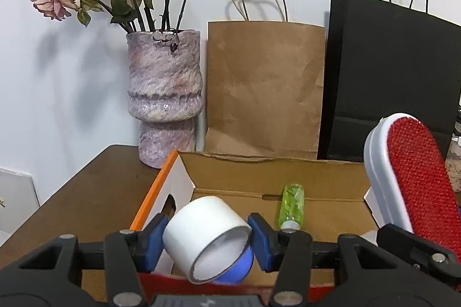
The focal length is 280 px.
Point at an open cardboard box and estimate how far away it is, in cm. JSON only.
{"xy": [320, 197], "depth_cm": 40.2}
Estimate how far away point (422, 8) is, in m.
0.368
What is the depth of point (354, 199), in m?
0.397
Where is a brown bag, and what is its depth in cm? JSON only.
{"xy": [265, 90], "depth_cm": 44.2}
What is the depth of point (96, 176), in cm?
45.7
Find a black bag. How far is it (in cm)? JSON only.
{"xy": [395, 79], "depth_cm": 35.1}
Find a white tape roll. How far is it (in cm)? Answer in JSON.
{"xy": [206, 237], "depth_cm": 12.1}
